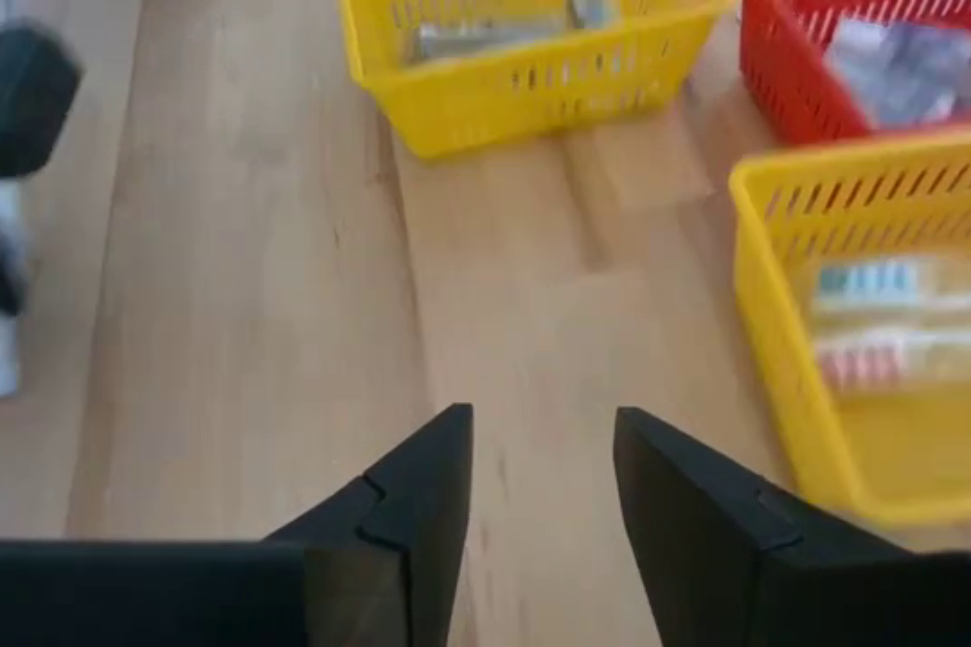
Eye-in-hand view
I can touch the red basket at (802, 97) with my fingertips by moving 10.7 centimetres right, 6.0 centimetres up and 14.6 centimetres forward.
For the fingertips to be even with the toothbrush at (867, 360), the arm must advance 8.0 centimetres.
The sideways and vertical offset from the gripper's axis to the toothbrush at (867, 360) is 11.1 centimetres right and 2.2 centimetres down.
